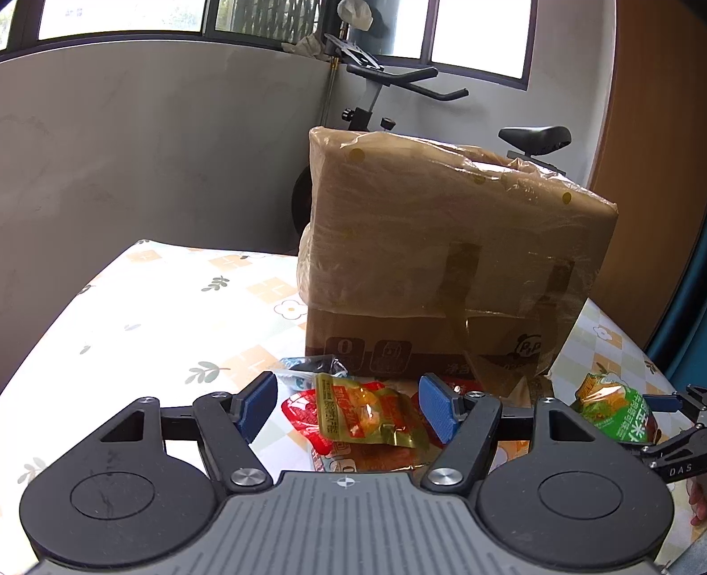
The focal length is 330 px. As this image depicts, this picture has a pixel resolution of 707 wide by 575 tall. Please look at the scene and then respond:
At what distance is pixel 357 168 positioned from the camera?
215 millimetres

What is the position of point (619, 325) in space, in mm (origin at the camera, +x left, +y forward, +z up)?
(-654, 624, -87)

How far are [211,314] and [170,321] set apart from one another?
0.171 ft

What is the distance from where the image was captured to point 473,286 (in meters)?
0.268

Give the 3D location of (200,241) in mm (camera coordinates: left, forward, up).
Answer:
(600, 1210, 185)

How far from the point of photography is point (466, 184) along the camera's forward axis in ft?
0.717

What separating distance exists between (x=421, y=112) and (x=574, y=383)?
1.275m

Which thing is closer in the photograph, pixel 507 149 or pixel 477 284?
pixel 477 284

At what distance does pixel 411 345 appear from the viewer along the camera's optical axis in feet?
0.983

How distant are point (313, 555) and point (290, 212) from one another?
1623 millimetres

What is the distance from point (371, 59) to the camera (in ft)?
3.664

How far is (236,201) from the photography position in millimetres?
1283

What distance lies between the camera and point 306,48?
4.106ft

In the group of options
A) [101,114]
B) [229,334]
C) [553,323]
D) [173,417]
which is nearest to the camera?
[173,417]

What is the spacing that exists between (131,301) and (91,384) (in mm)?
150

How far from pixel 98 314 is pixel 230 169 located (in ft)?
3.286

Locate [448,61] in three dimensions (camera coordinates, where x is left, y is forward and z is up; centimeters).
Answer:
(-44.3, 125.0, 105.5)

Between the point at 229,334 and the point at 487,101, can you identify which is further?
the point at 487,101

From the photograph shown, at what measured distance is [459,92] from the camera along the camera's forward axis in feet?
3.548

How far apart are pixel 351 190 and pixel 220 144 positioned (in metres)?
1.115

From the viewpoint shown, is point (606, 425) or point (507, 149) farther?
point (507, 149)

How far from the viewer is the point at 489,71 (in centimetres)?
117.0

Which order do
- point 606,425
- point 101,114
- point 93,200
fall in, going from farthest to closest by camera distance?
point 93,200, point 101,114, point 606,425
